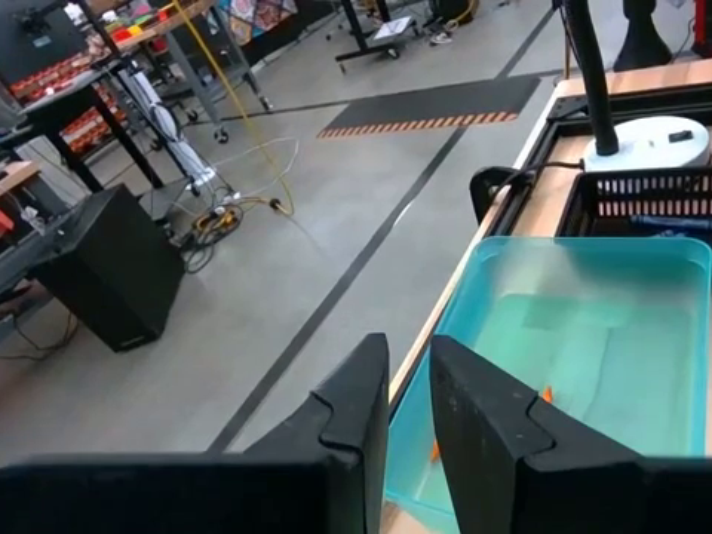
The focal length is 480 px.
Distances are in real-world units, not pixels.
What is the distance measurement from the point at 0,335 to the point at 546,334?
3059mm

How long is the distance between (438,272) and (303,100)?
282.2 centimetres

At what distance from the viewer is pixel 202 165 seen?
135.29 inches

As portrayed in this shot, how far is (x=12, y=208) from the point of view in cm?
238.8

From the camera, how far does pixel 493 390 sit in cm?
7.6

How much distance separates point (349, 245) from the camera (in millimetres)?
2246

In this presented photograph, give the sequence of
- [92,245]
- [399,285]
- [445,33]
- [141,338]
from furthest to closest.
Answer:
1. [445,33]
2. [141,338]
3. [92,245]
4. [399,285]

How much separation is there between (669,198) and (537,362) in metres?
0.218

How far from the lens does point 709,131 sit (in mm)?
542

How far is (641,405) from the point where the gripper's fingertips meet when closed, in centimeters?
31.8

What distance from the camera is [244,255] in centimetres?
256.5

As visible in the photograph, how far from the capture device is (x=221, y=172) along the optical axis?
3590mm

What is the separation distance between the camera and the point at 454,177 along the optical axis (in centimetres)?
232.3

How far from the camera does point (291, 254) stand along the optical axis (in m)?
2.383

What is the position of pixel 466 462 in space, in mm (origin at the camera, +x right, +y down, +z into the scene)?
(18, 32, 78)

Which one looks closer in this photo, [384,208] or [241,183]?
[384,208]

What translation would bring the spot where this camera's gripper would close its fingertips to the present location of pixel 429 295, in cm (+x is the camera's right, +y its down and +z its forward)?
(25.9, 8.7, 166.2)

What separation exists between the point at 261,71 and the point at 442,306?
5.550 metres

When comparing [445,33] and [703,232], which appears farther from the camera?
[445,33]

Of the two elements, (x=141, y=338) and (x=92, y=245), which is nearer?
(x=92, y=245)

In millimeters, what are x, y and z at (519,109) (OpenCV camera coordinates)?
(888, -855, 2582)

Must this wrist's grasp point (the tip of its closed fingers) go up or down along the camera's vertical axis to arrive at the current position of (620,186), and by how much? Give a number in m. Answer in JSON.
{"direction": "up", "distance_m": 0.101}

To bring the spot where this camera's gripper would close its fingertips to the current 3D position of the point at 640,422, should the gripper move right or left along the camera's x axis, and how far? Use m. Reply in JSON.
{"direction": "right", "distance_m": 0.191}

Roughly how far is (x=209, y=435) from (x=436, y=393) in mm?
1767

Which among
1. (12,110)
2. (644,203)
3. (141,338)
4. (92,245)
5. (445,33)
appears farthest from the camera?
(445,33)

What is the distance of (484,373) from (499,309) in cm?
40.0

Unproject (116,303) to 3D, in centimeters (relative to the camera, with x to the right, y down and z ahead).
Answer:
(-104.4, 15.9, 210.7)
